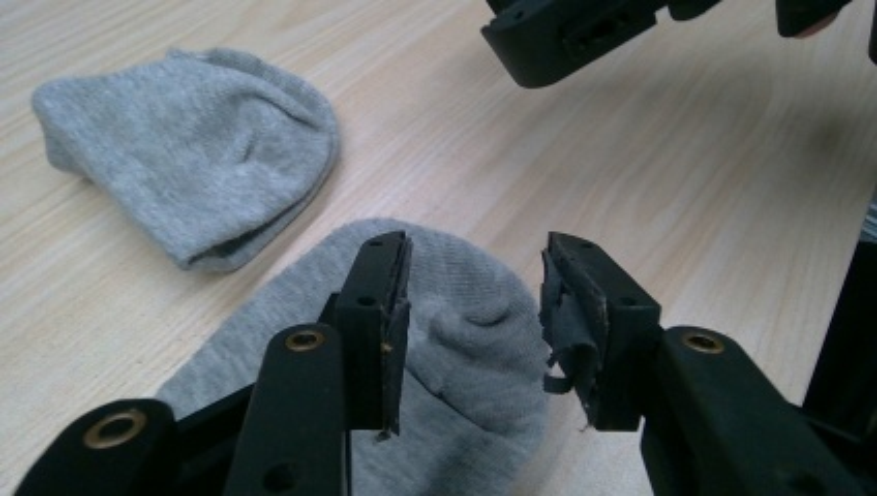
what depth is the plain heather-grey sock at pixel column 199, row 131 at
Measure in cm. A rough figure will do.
15 cm
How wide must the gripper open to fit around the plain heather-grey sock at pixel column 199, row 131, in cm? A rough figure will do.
8 cm
